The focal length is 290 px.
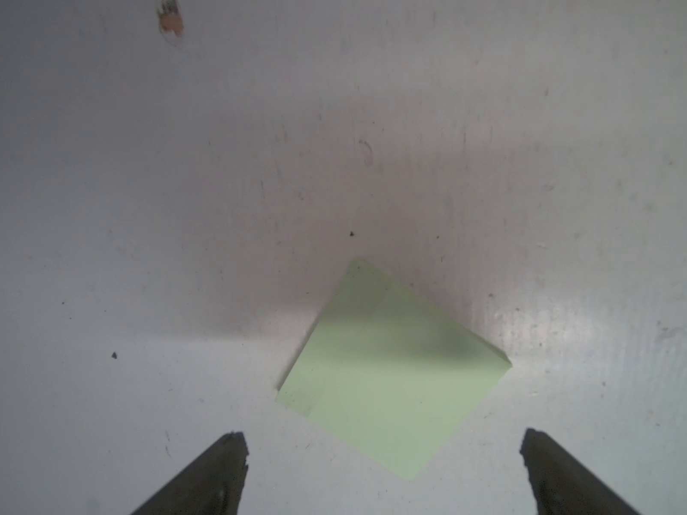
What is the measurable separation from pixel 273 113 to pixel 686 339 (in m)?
0.179

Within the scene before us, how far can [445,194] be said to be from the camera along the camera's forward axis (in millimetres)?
106

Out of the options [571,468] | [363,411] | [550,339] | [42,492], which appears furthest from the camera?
[42,492]

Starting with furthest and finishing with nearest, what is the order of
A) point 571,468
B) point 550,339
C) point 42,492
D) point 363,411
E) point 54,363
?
point 42,492 → point 54,363 → point 363,411 → point 550,339 → point 571,468

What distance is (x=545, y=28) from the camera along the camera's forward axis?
0.285 feet

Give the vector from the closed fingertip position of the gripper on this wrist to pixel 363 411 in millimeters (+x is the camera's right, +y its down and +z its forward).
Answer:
(3, 17, 47)

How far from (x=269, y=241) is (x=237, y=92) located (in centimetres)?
5.3

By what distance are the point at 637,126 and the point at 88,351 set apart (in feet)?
0.842

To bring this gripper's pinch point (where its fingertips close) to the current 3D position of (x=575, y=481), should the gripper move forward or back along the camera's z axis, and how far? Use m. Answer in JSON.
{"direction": "back", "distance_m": 0.032}

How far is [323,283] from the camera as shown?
0.125 metres

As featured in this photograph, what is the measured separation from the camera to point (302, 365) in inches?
5.46

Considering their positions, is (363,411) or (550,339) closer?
(550,339)

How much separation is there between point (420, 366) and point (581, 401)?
7.1 cm

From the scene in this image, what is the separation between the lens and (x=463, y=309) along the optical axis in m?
0.116

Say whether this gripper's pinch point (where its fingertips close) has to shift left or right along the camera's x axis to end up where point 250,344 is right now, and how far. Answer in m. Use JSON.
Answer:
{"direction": "left", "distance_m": 0.052}

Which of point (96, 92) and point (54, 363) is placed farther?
point (54, 363)

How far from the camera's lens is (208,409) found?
15.9cm

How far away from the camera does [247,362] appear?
0.145 m

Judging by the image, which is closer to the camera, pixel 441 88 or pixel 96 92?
pixel 441 88

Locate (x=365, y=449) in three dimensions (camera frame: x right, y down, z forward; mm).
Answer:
(12, 94, 146)

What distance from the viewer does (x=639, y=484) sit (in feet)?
0.393

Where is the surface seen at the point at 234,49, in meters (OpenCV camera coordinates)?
(-0.038, -0.068, 0.109)

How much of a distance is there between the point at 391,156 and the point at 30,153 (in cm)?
15.6

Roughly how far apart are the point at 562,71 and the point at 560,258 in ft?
0.193

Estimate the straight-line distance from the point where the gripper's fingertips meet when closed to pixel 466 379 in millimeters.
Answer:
57

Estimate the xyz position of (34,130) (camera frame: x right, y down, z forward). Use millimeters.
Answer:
(-129, -50, 135)

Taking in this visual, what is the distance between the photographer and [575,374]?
0.113 m
